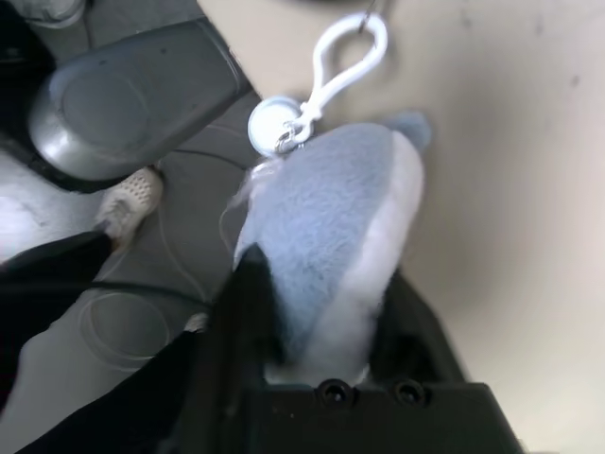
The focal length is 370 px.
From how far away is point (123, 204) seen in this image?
0.744 meters

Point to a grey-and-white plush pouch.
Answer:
(325, 236)

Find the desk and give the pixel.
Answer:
[501,142]
